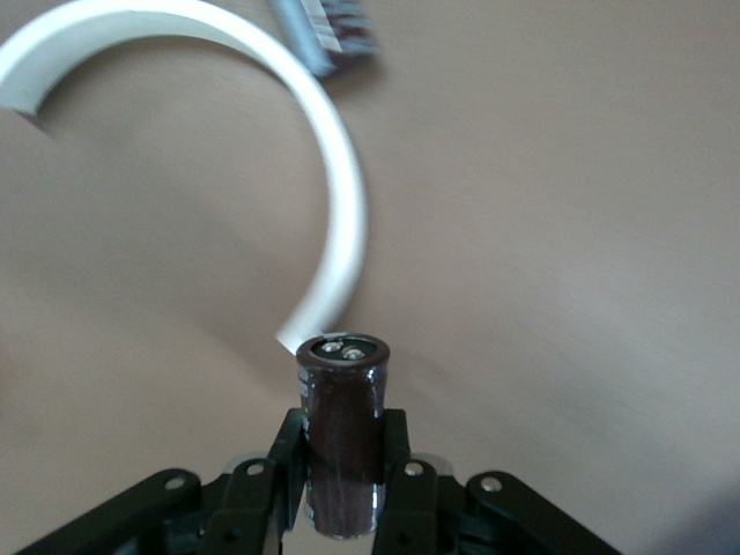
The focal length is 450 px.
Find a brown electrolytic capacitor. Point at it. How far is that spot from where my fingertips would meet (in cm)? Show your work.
Where the fingertips would meet: at (345, 451), depth ≈ 16.4 cm
Brown electrolytic capacitor: at (342, 367), depth ≈ 12.9 cm
Ahead = object depth − fingertip depth = 12.9 − 16.4 = -3.5 cm
Right of the fingertips ≈ 0.1 cm
Down from the fingertips ≈ -3.8 cm
Total distance = √(ahead² + right² + down²) = √((-3.5)² + 0.1² + (-3.8)²) = 5.2 cm
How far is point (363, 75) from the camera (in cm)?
18.7
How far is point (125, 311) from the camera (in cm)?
21.0
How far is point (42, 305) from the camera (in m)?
0.211
